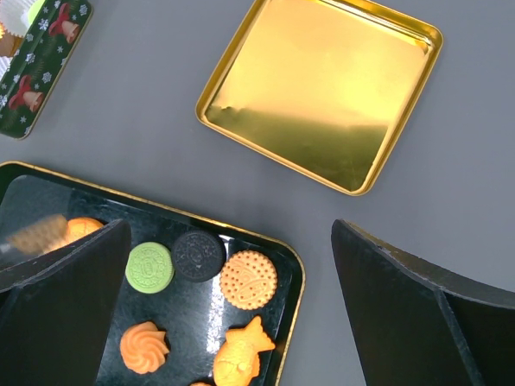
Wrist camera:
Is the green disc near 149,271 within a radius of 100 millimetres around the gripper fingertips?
no
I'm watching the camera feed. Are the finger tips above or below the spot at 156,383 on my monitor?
above
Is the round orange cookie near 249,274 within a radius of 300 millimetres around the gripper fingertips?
yes
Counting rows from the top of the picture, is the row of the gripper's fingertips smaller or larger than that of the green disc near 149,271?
smaller
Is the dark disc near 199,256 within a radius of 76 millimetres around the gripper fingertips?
no
